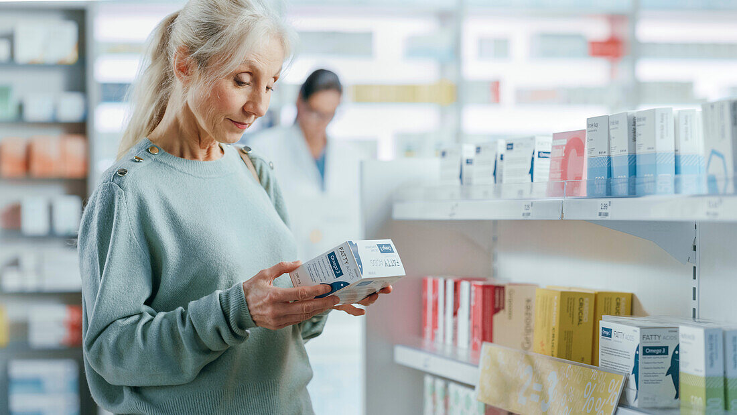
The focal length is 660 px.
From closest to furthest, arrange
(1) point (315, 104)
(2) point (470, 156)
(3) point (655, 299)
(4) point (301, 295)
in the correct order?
(4) point (301, 295)
(3) point (655, 299)
(2) point (470, 156)
(1) point (315, 104)

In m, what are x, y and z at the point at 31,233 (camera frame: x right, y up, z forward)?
(-2.27, -0.18, 4.45)

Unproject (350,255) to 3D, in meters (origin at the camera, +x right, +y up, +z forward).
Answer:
(-0.04, -0.10, 1.39)

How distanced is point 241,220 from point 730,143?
3.46ft

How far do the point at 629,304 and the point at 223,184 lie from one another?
1.12 meters

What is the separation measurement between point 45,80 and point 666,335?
441 cm

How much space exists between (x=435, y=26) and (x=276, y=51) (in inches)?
144

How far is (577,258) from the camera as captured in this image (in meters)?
2.03

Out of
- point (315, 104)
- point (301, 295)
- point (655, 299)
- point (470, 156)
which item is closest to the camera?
point (301, 295)

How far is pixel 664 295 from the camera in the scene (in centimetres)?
170

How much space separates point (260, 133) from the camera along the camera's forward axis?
14.8ft

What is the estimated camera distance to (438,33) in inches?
189

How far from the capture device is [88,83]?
174 inches

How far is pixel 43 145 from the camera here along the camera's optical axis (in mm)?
4445

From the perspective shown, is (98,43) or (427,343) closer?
(427,343)

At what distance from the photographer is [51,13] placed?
178 inches

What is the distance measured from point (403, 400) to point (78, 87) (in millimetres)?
3418

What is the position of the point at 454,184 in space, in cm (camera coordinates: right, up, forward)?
(28, 8, 212)

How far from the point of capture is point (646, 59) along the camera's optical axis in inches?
205

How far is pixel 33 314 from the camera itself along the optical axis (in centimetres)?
441

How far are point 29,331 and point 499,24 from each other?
4.03 m

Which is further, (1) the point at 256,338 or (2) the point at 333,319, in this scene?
(2) the point at 333,319

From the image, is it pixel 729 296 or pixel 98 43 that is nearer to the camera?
pixel 729 296
